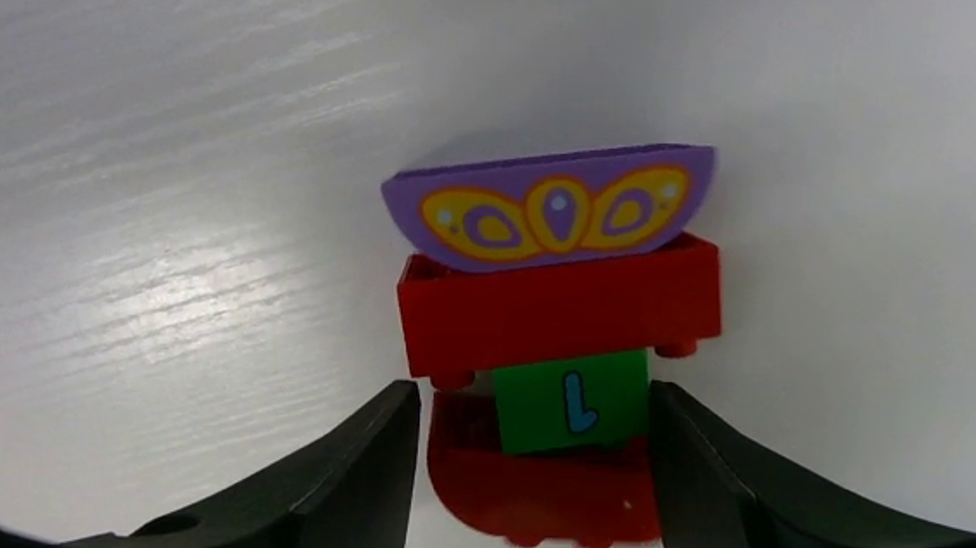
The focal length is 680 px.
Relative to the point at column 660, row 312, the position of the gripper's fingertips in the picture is lower.
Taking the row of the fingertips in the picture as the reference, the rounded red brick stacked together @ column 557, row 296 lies above it.
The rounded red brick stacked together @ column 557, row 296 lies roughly 3.0 cm from the fingertips.
